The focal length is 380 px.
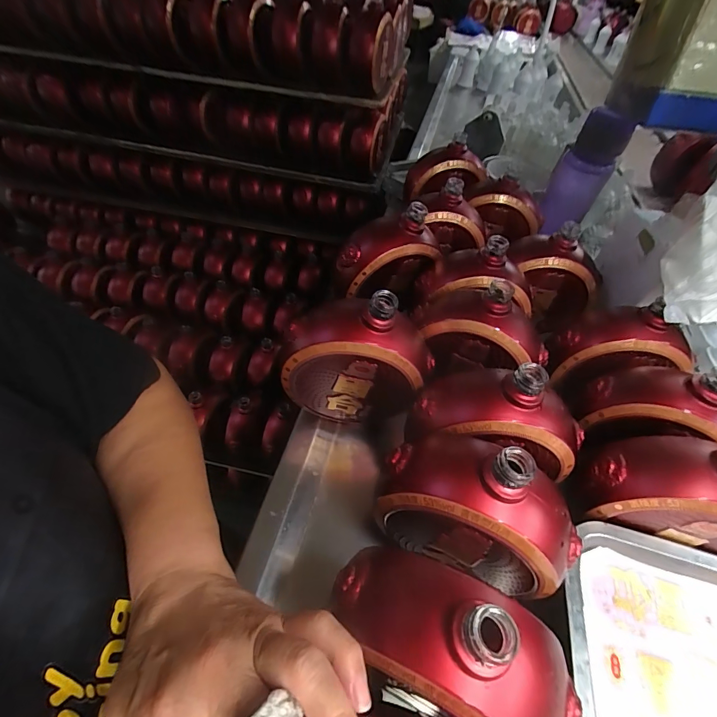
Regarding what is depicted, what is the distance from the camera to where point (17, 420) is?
0.616ft

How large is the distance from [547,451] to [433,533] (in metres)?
0.110

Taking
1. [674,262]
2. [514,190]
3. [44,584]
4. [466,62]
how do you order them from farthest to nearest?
1. [466,62]
2. [514,190]
3. [674,262]
4. [44,584]

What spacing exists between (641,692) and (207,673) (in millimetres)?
277

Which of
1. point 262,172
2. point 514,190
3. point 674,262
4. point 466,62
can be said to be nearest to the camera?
point 674,262

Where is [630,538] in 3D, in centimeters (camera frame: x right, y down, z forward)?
(21.0, 14.0, 29.2)

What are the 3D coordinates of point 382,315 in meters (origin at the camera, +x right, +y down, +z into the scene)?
(0.019, -0.034, 0.299)

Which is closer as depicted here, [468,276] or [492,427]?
[492,427]

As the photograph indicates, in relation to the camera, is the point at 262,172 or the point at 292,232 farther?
the point at 292,232

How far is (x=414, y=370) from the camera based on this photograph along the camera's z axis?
32.5cm

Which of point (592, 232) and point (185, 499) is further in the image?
point (592, 232)

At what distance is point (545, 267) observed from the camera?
44.6cm

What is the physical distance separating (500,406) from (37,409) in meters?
0.293

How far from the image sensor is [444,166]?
58.4 centimetres

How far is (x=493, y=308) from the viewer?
344 mm

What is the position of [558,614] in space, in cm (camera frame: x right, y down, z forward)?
(13.5, 17.3, 25.5)

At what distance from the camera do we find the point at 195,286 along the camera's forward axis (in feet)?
3.152

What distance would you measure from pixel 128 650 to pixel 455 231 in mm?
496

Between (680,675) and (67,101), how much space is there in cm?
148.7

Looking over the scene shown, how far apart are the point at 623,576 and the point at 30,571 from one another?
14.86 inches

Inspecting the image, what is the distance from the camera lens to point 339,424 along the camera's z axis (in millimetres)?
406

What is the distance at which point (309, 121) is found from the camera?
0.882 m

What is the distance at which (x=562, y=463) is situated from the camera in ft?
0.984
